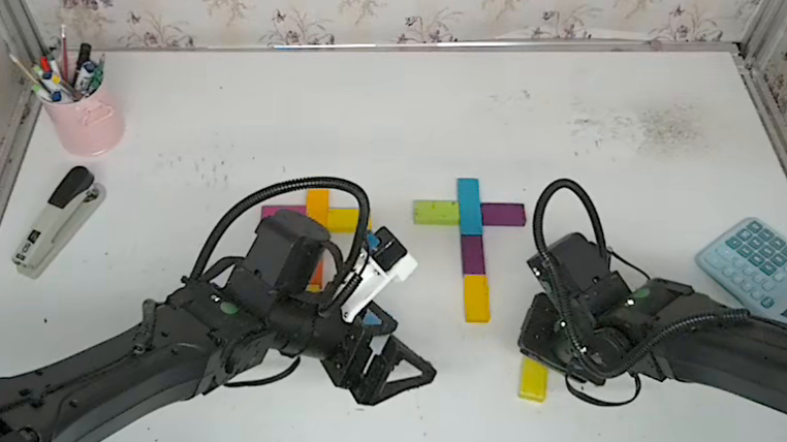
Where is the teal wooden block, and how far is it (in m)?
(468, 191), 1.057 m
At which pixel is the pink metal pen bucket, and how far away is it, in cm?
(94, 124), 104.7 cm
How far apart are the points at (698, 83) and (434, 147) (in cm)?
46.5
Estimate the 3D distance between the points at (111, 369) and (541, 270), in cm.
40.9
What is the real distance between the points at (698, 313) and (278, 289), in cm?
35.2
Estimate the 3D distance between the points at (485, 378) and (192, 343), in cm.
43.5
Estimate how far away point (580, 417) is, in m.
0.86
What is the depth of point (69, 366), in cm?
51.3
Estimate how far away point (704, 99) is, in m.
1.18
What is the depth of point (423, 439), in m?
0.85
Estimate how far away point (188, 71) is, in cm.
126.3
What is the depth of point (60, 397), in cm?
48.1
